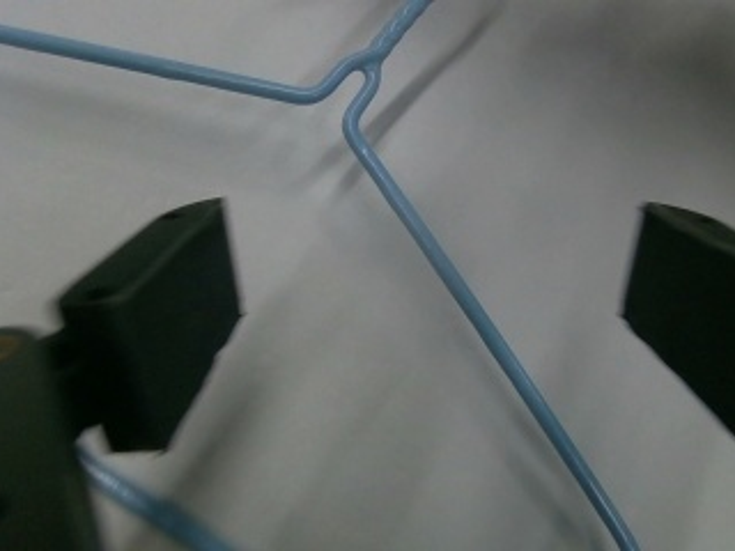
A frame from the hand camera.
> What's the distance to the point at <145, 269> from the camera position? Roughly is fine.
Depth: 0.07 m.
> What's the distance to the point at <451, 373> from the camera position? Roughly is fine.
Depth: 0.14 m.
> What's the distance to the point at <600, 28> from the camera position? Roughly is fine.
Depth: 0.20 m.
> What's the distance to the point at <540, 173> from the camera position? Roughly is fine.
Depth: 0.16 m.
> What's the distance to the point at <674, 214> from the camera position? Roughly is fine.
Depth: 0.09 m.
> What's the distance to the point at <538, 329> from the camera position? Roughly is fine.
Depth: 0.14 m.
